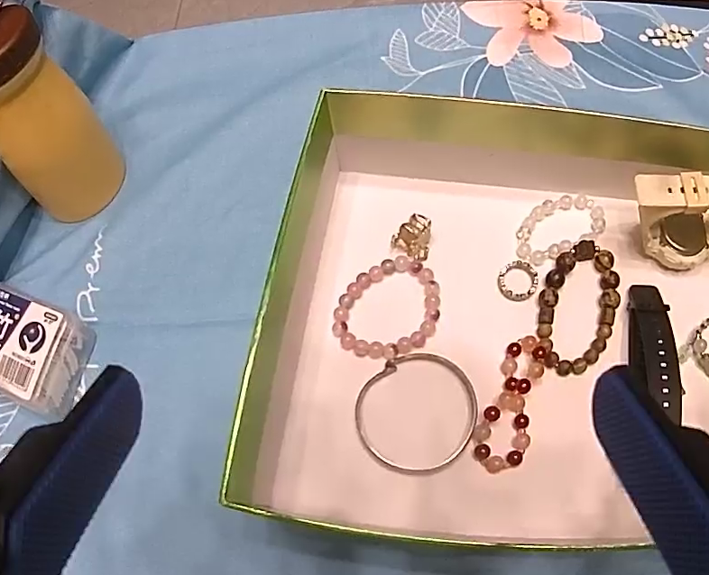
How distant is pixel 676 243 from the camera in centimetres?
27.5

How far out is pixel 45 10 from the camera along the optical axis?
0.310m

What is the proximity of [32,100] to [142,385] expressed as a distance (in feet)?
0.557

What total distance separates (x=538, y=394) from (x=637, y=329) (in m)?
0.062

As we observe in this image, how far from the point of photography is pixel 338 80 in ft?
1.207

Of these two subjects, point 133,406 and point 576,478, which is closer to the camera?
point 133,406

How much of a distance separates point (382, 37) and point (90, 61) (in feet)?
0.733

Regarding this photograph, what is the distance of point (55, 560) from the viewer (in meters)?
0.075

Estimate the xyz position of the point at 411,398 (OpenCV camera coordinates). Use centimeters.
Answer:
(2.8, 5.6, 27.3)

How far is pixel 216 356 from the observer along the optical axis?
292 mm

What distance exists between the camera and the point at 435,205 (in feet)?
1.038

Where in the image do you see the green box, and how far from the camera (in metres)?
(544, 112), 0.254 metres

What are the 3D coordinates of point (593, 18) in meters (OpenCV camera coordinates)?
(0.193, -0.211, 0.376)

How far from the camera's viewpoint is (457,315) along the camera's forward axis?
289 millimetres

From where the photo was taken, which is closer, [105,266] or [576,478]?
[576,478]

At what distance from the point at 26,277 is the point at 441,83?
0.313 meters

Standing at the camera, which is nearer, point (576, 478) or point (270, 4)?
point (576, 478)

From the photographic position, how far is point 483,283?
11.61 inches
